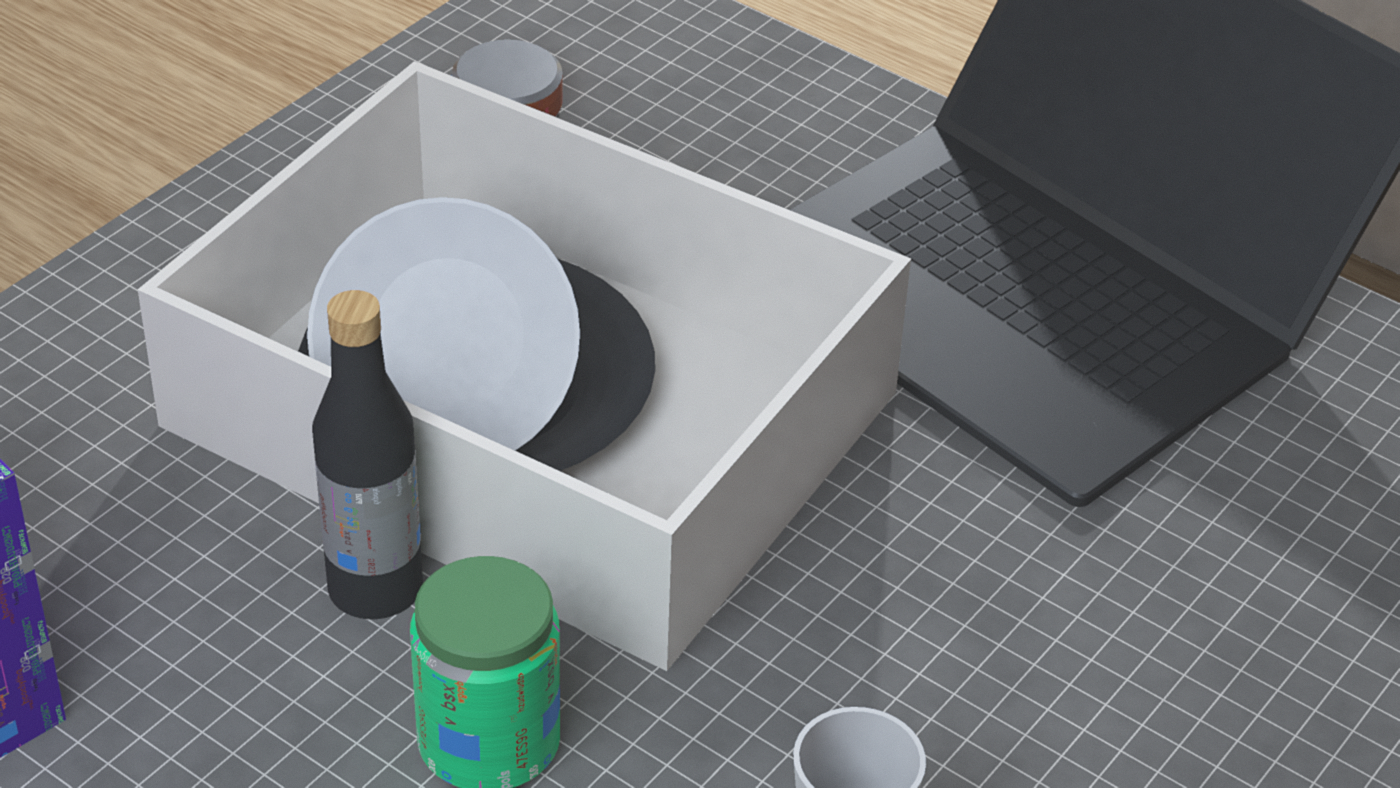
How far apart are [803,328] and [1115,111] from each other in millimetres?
308

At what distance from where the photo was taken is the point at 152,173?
2.92 m

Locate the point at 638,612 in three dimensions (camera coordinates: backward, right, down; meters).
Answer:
(-1.552, -0.037, 0.132)

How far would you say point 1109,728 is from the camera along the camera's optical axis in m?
1.55

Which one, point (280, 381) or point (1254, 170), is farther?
point (1254, 170)

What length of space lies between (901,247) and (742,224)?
171 millimetres

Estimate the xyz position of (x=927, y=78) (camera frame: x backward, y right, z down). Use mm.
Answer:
(-3102, 275, -382)

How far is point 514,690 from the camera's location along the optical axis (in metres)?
1.44

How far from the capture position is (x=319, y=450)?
4.963ft

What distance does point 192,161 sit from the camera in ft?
9.63

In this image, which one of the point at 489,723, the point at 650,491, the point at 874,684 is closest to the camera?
the point at 489,723

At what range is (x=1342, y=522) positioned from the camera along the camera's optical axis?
1685 mm

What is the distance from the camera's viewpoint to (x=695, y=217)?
1.75 meters

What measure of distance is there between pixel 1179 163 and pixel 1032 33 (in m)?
0.16

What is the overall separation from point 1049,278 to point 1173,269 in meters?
0.09

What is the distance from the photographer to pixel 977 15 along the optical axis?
10.512 feet

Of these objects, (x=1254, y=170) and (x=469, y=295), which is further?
(x=1254, y=170)
